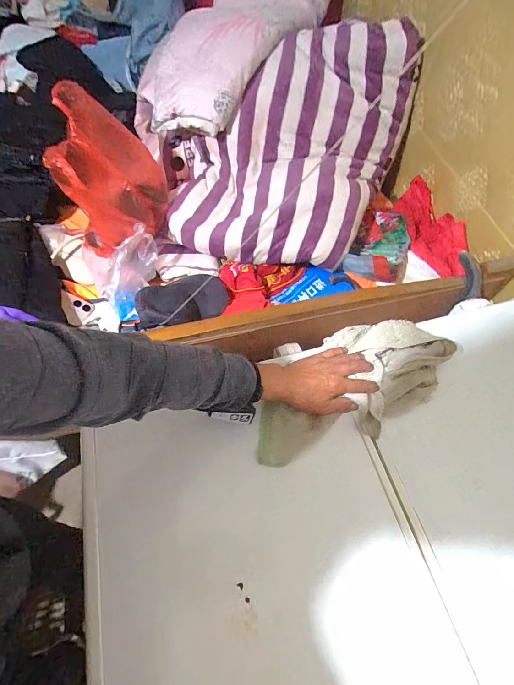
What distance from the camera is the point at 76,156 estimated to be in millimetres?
818

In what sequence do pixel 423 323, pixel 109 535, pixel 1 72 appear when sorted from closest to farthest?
pixel 423 323 → pixel 109 535 → pixel 1 72

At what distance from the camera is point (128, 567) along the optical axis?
2.363 feet

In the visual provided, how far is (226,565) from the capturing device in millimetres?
731

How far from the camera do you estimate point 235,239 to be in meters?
0.972

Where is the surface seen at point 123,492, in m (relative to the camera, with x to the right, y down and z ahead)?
(-0.282, 0.315, 0.740)

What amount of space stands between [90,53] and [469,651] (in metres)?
2.045

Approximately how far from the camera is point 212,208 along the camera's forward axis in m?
1.008

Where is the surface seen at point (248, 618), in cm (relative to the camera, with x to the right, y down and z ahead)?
(-1.7, 54.2, 68.7)

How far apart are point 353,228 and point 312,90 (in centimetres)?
44.6

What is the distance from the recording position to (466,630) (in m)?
0.443

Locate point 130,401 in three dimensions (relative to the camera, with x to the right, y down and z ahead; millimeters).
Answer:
(-130, 61, 362)

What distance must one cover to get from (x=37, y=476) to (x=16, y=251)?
69.9cm

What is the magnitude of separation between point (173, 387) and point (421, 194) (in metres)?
1.032

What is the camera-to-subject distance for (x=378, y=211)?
1.120m

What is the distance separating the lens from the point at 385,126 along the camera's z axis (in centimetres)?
101.2

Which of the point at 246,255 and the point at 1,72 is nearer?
the point at 246,255

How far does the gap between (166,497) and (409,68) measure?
4.109 feet

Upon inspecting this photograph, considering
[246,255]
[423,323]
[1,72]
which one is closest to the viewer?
[423,323]

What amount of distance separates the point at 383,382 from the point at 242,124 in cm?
91.2

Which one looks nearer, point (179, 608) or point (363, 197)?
point (179, 608)

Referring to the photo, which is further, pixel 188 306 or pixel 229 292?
pixel 229 292

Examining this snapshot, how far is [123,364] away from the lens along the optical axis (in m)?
0.350
